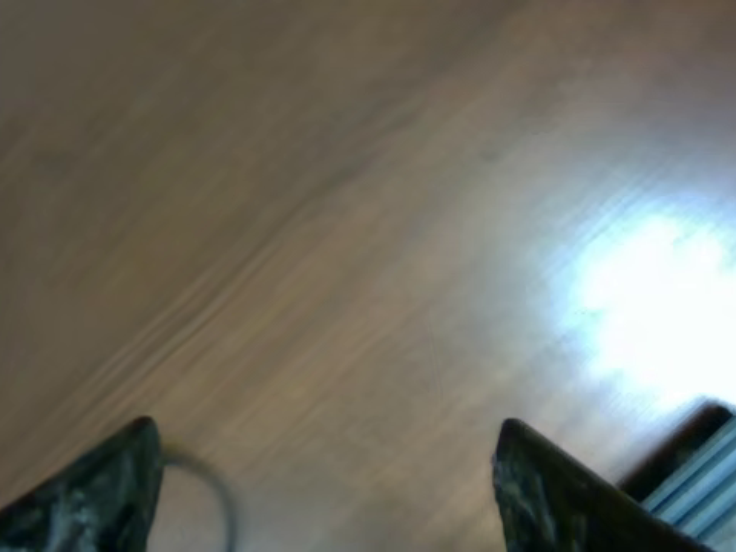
<question>What depth would a depth sensor at the camera report for the spot at (292, 152)? [centimetres] A rough figure will do. Number only.</question>
<answer>34</answer>
<question>What's the distance from my viewpoint to the spot at (670, 105)? [centimetres] A rough figure will do. Number only.</question>
<answer>37</answer>
<question>Give the 3D distance separating the spot at (670, 105) and the spot at (592, 437). [centimetres] A rough figure will do. Number only.</question>
<answer>25</answer>
<question>How far is the spot at (592, 437) from me, looking through this camera? [centimetres] A rough figure will do. Number only.</question>
<answer>40</answer>
<question>Where along the depth axis is the spot at (532, 485), counting from the camera? [centimetres] A rough figure will do. Number only.</question>
<answer>8</answer>
<question>Distance between the spot at (684, 517) and the spot at (735, 23) please
[centimetres] A rough figure will do. Number only.</question>
<answer>36</answer>
<question>need distance the spot at (292, 152) to the spot at (353, 216)
[centimetres] A rough figure will do. Number only.</question>
<answer>6</answer>
<question>Find the distance between the spot at (684, 517) and the camera. [centimetres] A rough figure will do. Number only.</question>
<answer>39</answer>
